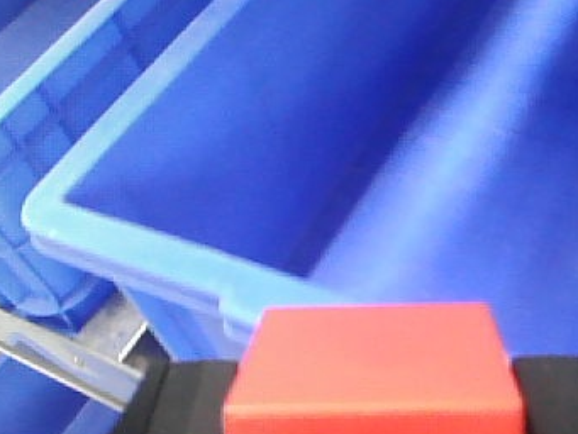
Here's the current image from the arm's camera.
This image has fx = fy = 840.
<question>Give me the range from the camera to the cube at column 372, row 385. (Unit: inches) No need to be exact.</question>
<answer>4in</answer>
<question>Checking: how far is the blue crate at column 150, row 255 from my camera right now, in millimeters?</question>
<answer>329mm</answer>
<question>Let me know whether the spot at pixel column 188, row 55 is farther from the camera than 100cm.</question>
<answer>no</answer>
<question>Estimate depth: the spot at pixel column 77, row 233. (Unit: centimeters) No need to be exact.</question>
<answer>35cm</answer>
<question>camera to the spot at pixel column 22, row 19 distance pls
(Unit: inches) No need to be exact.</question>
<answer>30in</answer>
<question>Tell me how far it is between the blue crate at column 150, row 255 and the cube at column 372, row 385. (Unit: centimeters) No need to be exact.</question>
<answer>24cm</answer>
